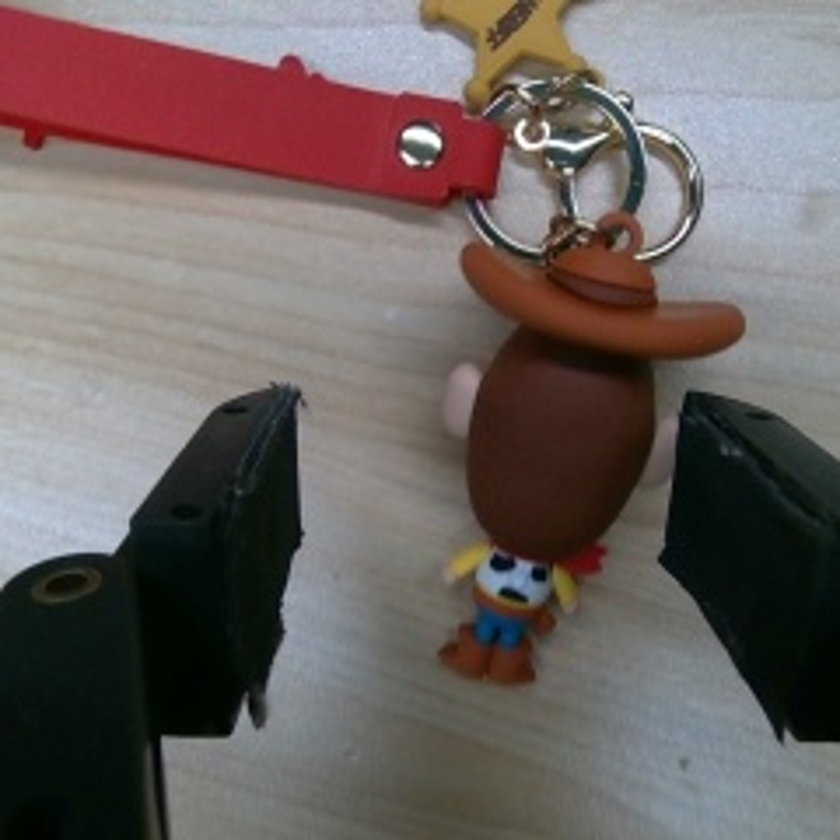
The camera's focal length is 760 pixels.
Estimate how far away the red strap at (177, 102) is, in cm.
12.3
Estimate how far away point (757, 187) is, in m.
0.127
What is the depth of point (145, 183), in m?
0.133
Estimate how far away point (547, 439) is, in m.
0.108
